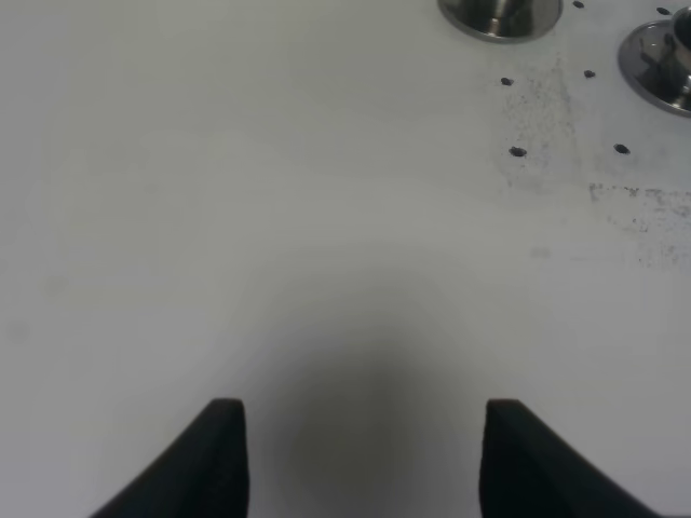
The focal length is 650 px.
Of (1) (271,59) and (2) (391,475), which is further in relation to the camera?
(1) (271,59)

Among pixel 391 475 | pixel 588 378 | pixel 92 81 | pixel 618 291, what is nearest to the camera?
pixel 391 475

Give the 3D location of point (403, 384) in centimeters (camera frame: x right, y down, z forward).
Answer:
(2.6, 6.0, 32.4)

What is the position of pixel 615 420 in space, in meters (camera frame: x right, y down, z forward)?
(0.129, 0.077, 0.322)

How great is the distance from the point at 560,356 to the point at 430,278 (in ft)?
0.258

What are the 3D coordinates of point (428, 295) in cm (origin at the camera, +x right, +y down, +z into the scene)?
(4.2, 1.7, 35.5)

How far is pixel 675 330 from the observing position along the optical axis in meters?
0.354

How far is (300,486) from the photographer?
0.960 ft

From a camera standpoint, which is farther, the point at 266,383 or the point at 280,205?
the point at 280,205

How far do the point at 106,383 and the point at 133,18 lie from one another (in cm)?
28.0

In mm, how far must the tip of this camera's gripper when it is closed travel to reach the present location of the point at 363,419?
194

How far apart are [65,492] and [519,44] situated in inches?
16.13

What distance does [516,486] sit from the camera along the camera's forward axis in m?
0.103

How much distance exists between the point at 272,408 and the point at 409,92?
241 millimetres

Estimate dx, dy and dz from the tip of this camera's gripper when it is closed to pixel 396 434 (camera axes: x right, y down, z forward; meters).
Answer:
(0.018, 0.051, 0.186)

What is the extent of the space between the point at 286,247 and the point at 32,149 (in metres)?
0.165

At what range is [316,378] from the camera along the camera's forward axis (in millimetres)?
322

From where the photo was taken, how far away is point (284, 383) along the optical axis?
31.9 centimetres

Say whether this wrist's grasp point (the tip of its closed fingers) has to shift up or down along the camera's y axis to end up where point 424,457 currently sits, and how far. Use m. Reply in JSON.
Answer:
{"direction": "down", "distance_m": 0.060}

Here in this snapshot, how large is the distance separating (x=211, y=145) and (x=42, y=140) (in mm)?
99

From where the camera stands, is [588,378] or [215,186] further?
[215,186]

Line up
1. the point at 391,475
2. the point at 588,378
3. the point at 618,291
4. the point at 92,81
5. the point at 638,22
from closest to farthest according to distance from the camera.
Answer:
the point at 391,475 → the point at 588,378 → the point at 618,291 → the point at 92,81 → the point at 638,22

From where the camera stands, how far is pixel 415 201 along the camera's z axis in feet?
1.283

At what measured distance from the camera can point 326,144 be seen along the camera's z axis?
413 mm

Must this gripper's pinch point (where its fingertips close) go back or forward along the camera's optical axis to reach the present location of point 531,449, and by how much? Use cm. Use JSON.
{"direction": "back", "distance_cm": 2.5}

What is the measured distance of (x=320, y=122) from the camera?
423 mm

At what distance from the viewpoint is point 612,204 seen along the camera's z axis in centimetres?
40.2
